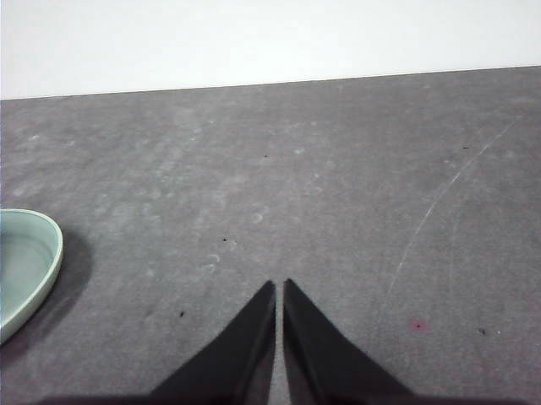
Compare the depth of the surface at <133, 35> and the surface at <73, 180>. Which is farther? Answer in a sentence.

That's the surface at <133, 35>.

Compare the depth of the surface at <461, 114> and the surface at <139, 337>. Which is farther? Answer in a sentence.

That's the surface at <461, 114>.

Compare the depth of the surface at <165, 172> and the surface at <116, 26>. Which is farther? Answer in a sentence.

That's the surface at <116, 26>.

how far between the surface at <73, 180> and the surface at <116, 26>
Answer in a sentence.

It's about 36.3 centimetres.

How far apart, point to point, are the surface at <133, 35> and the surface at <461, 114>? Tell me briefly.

About 56.2 centimetres.

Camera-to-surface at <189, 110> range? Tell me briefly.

Around 62.9 centimetres.

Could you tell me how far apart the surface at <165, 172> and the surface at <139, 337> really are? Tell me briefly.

roughly 24.0 centimetres

